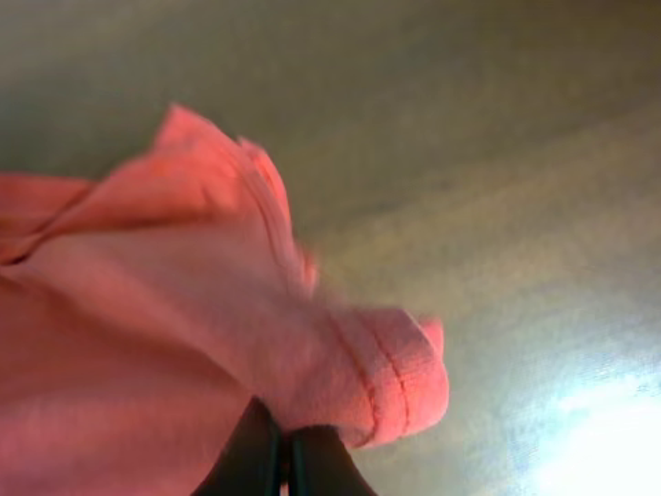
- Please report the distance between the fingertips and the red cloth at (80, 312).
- 33 cm.
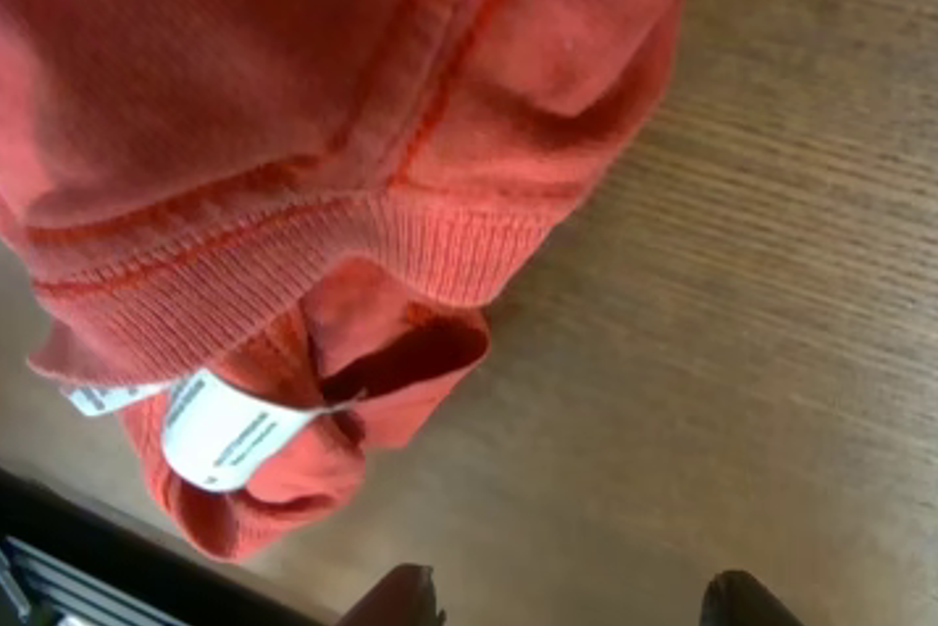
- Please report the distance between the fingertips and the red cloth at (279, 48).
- 8 cm.
